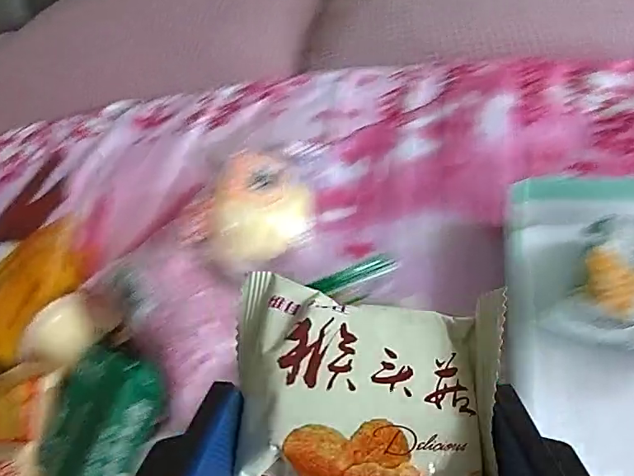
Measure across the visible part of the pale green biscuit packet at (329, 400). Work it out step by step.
True span ≈ 5.5 cm
Endpoints: (238, 383), (479, 428)
Span in the image = sqrt((479 - 238)^2 + (428 - 383)^2) = 245 px
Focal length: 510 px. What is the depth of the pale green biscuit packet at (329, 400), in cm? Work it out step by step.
Depth = focal length * true span / span in the image = 510 * 5.5 / 245 = 11.4 cm
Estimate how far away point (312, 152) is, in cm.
32.1
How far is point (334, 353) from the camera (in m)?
0.113
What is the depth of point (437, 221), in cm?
26.5
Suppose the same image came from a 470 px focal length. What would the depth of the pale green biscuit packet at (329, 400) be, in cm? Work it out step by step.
Depth = focal length * true span / span in the image = 470 * 5.5 / 245 = 10.6 cm
